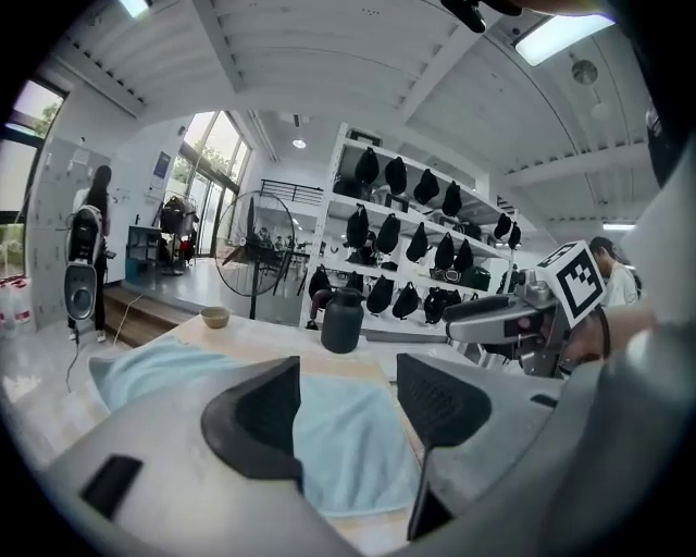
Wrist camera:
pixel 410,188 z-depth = 1308 millimetres
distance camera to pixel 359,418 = 288 millimetres
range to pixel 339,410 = 302 millimetres
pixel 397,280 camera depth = 1113 millimetres
